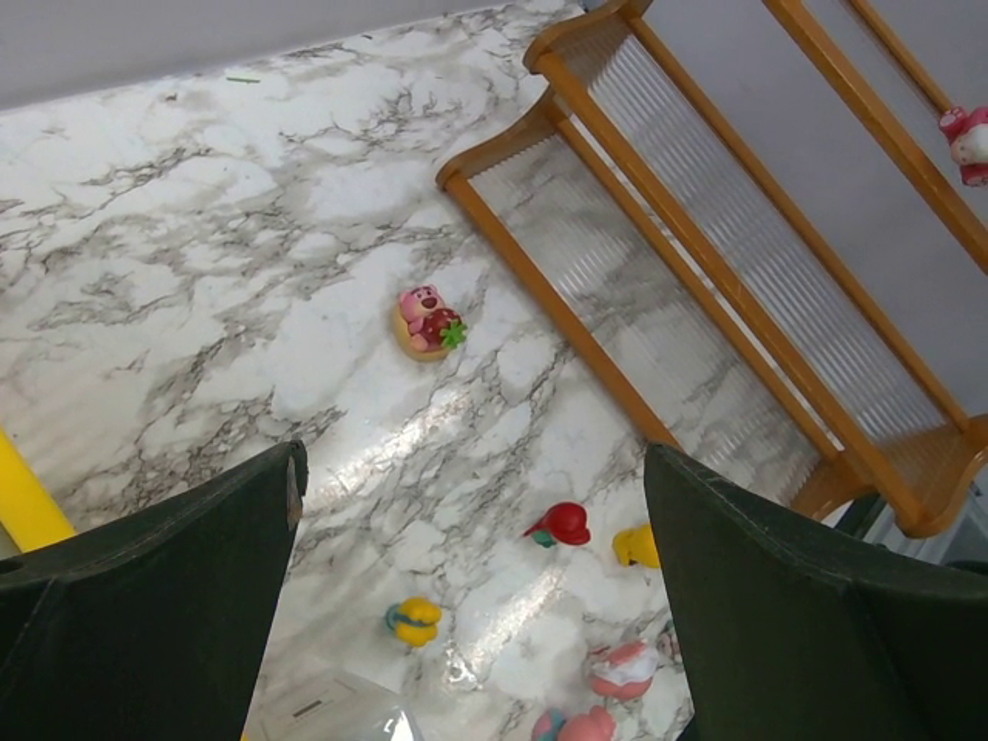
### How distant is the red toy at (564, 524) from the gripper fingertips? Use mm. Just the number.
343

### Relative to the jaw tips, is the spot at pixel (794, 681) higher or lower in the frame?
Lower

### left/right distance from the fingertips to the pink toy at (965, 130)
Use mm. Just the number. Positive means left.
-288

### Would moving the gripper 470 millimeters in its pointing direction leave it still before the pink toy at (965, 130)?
No

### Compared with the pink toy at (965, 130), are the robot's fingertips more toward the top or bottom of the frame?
Bottom

